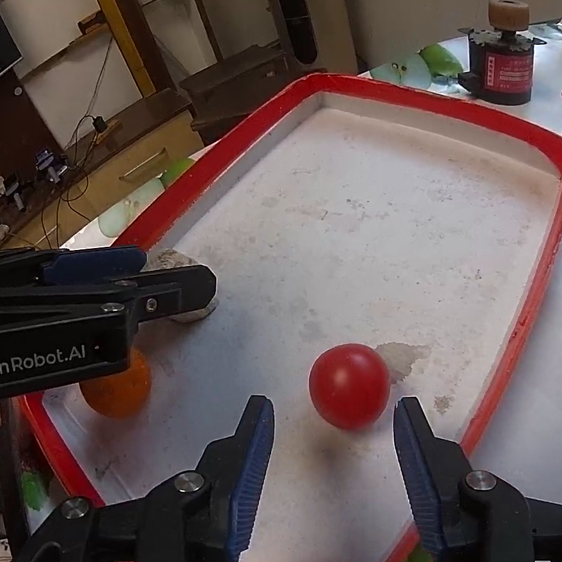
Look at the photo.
- Euclidean distance the red tomato at column 350, row 385 to the red-rimmed tray at column 557, row 223: 133 millimetres
- breadth of the red tomato at column 350, row 385: 30 millimetres
- nearer the camera, the red tomato at column 350, row 385 or the red-rimmed tray at column 557, row 223: The red tomato
